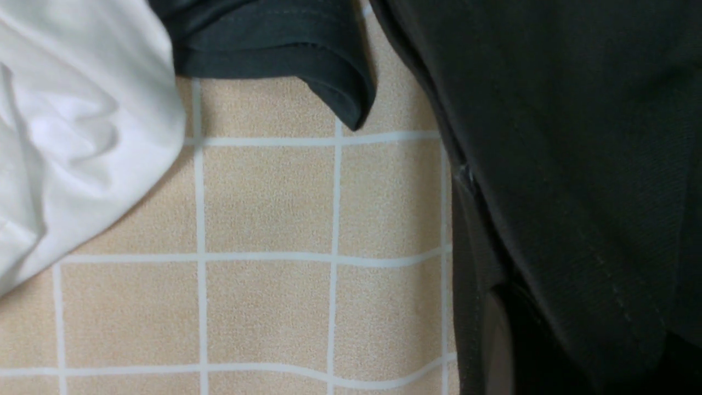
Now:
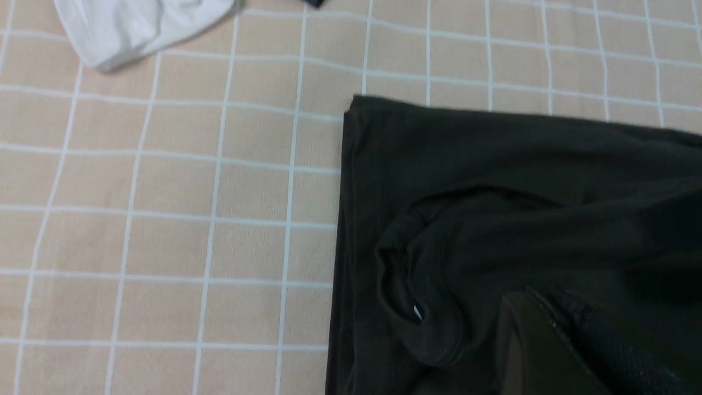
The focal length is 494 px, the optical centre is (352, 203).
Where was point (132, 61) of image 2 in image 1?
[26, 289]
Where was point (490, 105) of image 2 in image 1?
out of view
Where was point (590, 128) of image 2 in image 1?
out of view
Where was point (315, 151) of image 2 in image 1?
out of view
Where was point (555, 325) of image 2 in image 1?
on the gripper
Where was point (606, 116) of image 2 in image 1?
out of view
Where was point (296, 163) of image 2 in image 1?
out of view
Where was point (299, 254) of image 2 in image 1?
out of view
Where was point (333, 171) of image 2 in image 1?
out of view
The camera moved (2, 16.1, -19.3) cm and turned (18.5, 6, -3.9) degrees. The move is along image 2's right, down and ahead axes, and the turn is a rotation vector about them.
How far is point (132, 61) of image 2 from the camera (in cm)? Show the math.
Match in image 1: (26, 289)
Lens distortion: small
Corrected for the turn = (26, 289) rotated by (-18.5, -6, 3.9) degrees = (-112, 456)
Shift in y = 456 - 61 = 395 px
Pixels from centre = 456 - 203 = 253 px
Depth = (focal length × move down - pixels from centre × move ahead) / shift = (494 × 16.1 - 253 × (-19.3)) / 395 = (7953.4 - (-4882.9)) / 395 = 12836.3 / 395 = 32.5 cm
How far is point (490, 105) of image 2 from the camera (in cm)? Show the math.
Match in image 1: out of view, so can't triangulate
Depth ≈ 36.2 cm
